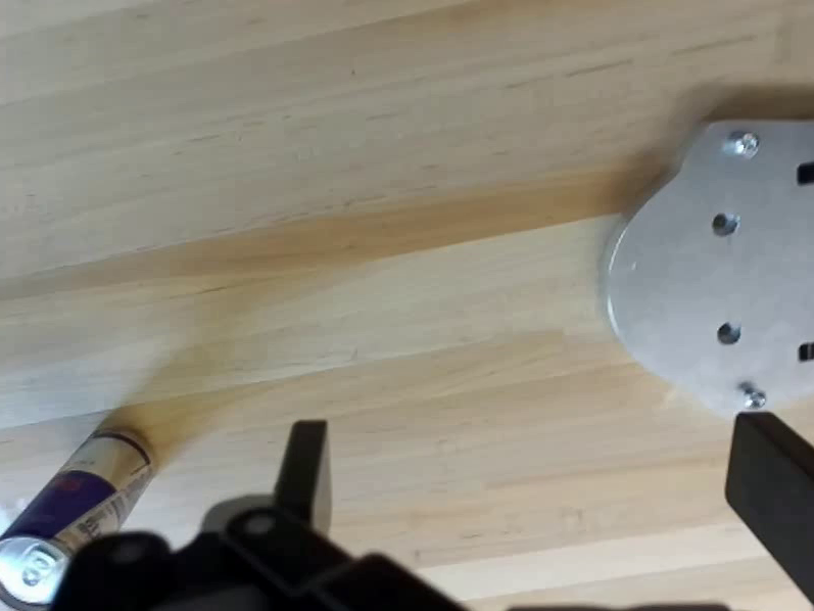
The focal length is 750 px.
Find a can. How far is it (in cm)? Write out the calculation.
Position in the image: (84, 502)
Opposite edges: (0, 600), (141, 440)
Apparent span = sqrt((141 - 0)**2 + (600 - 440)**2) = 213 px
Real span ~ 13.1 cm
Distance from the camera = focal length * real span / apparent span = 750 * 13.1 / 213 = 46.1 cm
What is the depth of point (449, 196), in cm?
45.8
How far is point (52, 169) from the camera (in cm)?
46.0
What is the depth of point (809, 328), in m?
0.46
